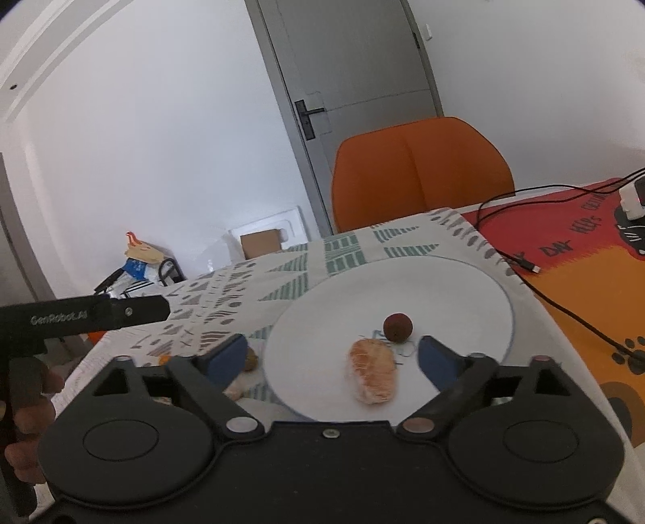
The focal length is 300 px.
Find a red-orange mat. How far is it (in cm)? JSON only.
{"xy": [585, 250], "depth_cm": 28.5}
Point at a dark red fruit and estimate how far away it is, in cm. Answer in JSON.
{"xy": [398, 327], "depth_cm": 25.0}
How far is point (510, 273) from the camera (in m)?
0.268
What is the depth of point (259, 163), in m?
1.641
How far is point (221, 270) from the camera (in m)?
0.571
